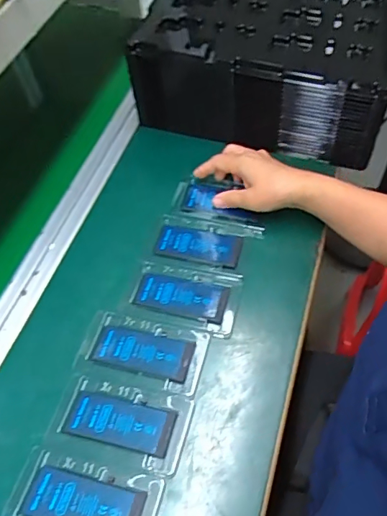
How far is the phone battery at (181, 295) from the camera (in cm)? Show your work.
Edges: (137, 287), (226, 306)
Physical size ≈ 10.3 cm
Apparent size = √((226 - 137)² + (306 - 287)²) = 91 px
Focal length ≈ 450 px
Distance from the camera = focal length · physical size / apparent size = 450 · 10.3 / 91 = 50.9 cm
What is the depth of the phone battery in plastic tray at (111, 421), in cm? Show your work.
Edges: (69, 410), (171, 436)
Physical size ≈ 10.2 cm
Apparent size = √((171 - 69)² + (436 - 410)²) = 105 px
Distance from the camera = focal length · physical size / apparent size = 450 · 10.2 / 105 = 43.7 cm
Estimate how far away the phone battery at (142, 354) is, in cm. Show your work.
Edges: (96, 341), (190, 364)
Physical size ≈ 10.3 cm
Apparent size = √((190 - 96)² + (364 - 341)²) = 97 px
Distance from the camera = focal length · physical size / apparent size = 450 · 10.3 / 97 = 47.8 cm
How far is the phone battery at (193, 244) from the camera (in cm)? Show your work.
Edges: (157, 238), (240, 254)
Physical size ≈ 10.2 cm
Apparent size = √((240 - 157)² + (254 - 238)²) = 85 px
Distance from the camera = focal length · physical size / apparent size = 450 · 10.2 / 85 = 54.0 cm
